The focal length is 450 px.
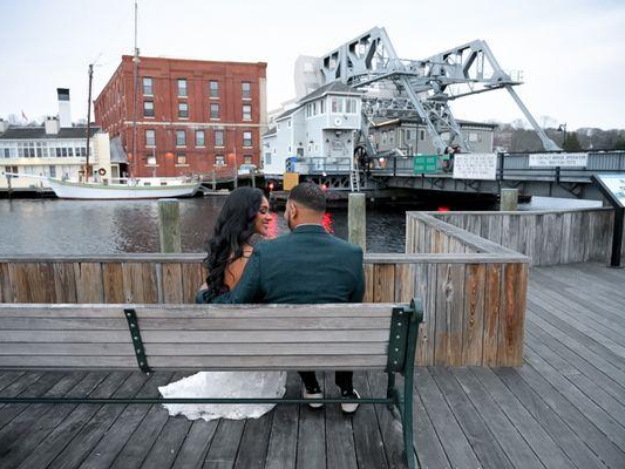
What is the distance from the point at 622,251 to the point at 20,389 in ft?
35.2

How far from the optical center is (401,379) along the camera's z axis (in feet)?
12.9

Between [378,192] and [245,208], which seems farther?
[378,192]

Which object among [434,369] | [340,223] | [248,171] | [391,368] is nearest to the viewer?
[391,368]

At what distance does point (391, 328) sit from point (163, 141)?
58.5 m

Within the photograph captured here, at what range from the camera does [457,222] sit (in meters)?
8.31

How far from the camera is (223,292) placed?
309 cm

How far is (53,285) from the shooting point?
4.29 m

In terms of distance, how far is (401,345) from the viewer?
2.58m

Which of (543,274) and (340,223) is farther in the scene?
(340,223)

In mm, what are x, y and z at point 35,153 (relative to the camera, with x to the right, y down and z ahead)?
(-34643, -10209, 56175)

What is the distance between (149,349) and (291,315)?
0.85 meters

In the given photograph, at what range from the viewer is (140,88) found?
55.7 meters

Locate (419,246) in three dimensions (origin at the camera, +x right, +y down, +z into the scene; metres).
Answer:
(1.76, 0.20, 7.43)

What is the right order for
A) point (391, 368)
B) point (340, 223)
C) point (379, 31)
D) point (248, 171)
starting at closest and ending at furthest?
1. point (391, 368)
2. point (340, 223)
3. point (379, 31)
4. point (248, 171)

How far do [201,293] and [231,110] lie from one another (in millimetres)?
59179

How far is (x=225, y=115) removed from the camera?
58891mm

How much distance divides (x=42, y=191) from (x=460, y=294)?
58.2m

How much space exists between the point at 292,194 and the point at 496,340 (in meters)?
2.46

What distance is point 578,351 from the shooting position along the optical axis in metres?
4.64

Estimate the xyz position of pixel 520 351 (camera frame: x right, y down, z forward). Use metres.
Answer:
(1.90, 1.07, 4.13)

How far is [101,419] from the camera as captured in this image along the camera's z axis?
3.26 m

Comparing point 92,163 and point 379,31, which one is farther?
point 92,163
